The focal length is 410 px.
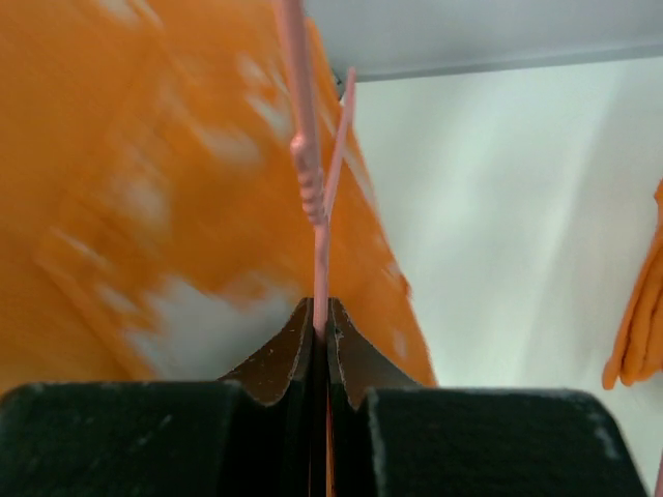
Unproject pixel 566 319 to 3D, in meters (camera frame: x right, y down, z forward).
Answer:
(0.260, 0.075, 0.445)

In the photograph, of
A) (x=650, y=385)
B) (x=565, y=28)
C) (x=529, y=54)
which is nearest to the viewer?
(x=650, y=385)

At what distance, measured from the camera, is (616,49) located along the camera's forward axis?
538 millimetres

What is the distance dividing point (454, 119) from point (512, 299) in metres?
0.317

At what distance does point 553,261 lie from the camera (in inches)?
18.75

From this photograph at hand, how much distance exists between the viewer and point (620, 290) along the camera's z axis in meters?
0.427

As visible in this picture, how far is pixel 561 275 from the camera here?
0.465 metres

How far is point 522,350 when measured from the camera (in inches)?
18.03

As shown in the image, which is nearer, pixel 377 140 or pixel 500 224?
pixel 500 224

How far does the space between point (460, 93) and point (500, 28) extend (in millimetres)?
107

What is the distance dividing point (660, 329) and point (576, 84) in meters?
0.395

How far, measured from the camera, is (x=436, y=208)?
60.2 cm

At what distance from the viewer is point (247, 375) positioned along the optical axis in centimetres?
8.0

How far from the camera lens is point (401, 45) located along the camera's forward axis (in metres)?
0.707

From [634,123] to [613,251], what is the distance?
0.170 m

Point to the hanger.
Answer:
(307,171)

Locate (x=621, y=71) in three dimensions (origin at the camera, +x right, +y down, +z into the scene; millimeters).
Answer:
(378, -235, 524)

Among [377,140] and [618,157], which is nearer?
[618,157]
